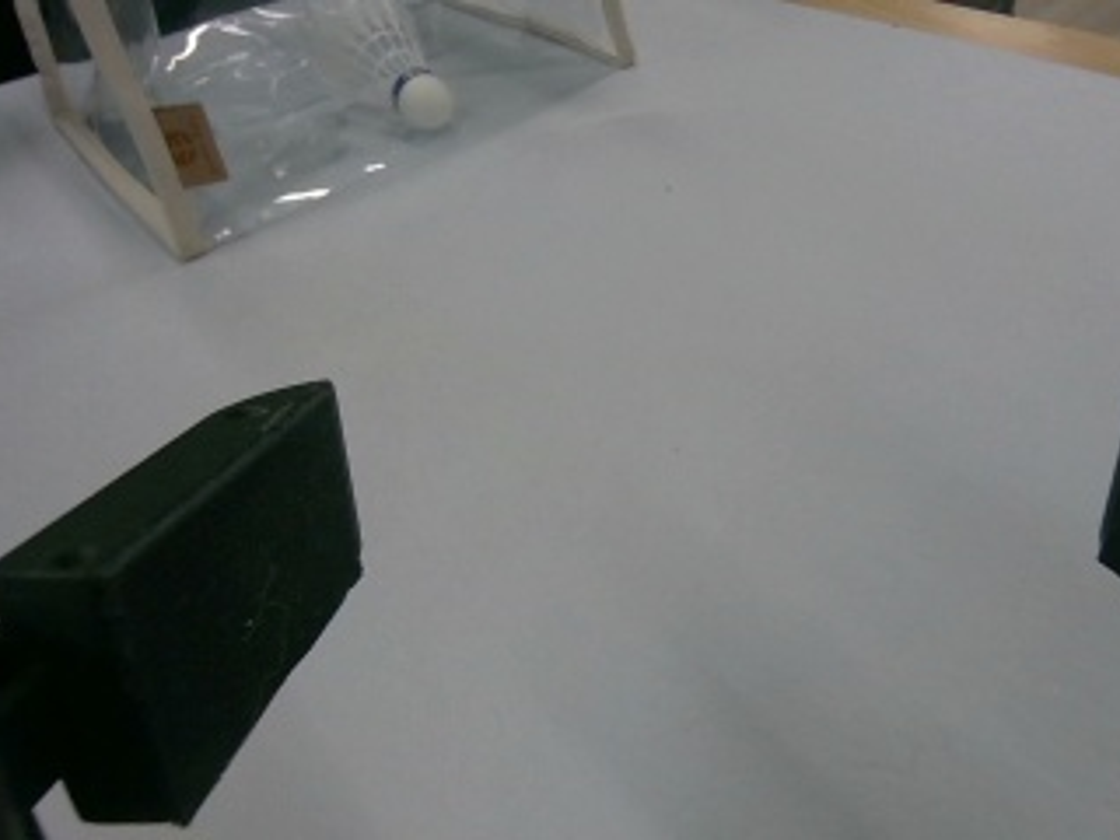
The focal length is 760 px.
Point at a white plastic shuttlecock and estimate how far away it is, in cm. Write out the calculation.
Location: (362, 40)
Edges: (338, 83), (418, 39)
Apparent span = sqrt((418 - 338)^2 + (83 - 39)^2) = 91 px
Real span: about 4.7 cm
Distance from the camera = focal length * real span / apparent span = 760 * 4.7 / 91 = 39.3 cm
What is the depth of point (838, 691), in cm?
17.1
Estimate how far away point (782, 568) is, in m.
0.194
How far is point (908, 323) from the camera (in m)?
0.255
